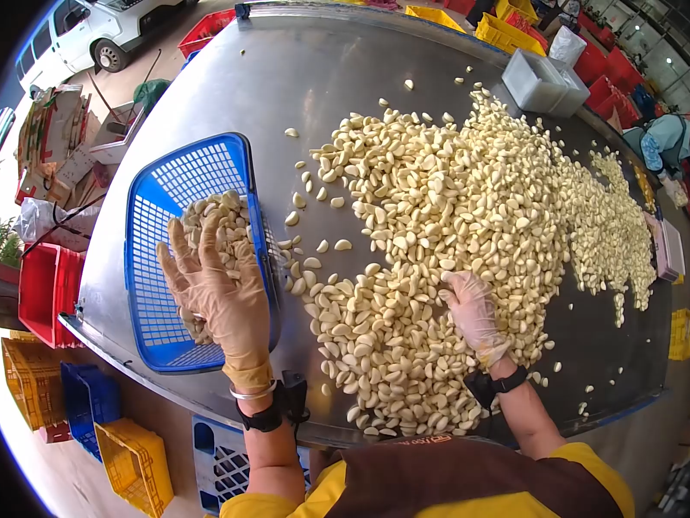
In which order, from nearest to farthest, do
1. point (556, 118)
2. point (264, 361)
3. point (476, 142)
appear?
1. point (264, 361)
2. point (476, 142)
3. point (556, 118)

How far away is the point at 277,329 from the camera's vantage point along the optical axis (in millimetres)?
301

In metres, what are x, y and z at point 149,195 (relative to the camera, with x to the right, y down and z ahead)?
(-0.357, -0.113, 0.373)

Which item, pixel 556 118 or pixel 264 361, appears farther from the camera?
pixel 556 118

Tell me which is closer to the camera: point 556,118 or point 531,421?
point 531,421

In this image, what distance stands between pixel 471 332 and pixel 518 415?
173mm

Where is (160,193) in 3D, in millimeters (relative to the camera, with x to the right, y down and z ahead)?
(-343, -119, 391)

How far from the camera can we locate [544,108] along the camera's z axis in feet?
1.920

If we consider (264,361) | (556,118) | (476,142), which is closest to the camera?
(264,361)

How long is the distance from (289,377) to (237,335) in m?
0.112

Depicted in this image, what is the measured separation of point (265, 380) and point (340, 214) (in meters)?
0.343

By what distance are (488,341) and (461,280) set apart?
11.4 cm

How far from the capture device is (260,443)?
10.48 inches

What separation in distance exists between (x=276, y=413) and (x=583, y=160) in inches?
46.62

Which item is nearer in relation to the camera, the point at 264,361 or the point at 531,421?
the point at 264,361

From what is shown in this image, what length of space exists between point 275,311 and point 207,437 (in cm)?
126.3

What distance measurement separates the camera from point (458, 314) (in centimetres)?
40.3

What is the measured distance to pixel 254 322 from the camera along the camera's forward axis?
24.1 centimetres

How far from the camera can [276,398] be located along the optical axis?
0.923ft

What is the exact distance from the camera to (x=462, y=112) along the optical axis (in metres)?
0.605

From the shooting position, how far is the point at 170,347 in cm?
34.3

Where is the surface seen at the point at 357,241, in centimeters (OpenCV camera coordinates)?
(2.3, -3.3, 50.0)

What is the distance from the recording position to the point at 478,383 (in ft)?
1.186
